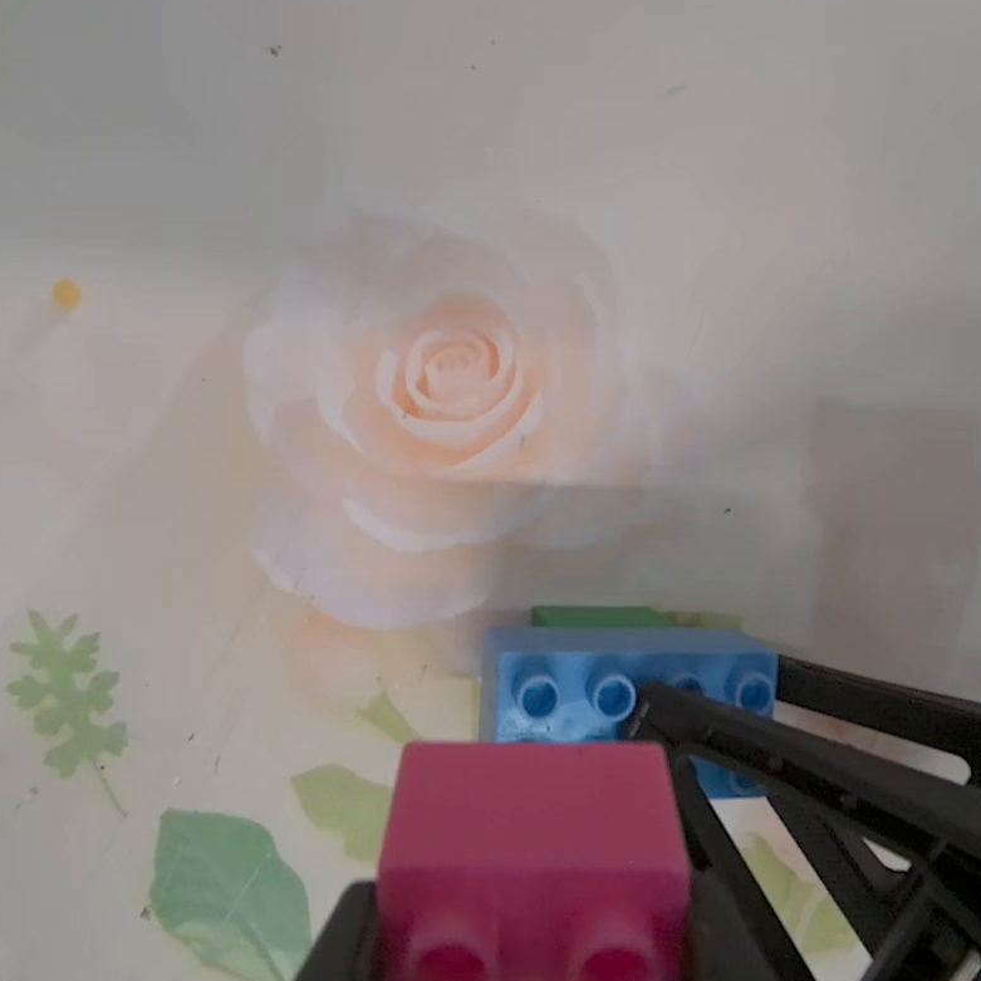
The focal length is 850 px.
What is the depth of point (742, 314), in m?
0.227
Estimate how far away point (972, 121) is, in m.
0.241
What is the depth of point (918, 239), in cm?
23.9
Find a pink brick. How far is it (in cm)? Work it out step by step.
Location: (533, 832)
Opposite edges: (381, 940), (682, 940)
Size in the image = 682 − 381 = 301 px
True size ≈ 3.0 cm
Distance = focal length × true size ÷ size in the image = 850 × 3.0 ÷ 301 = 8.5 cm
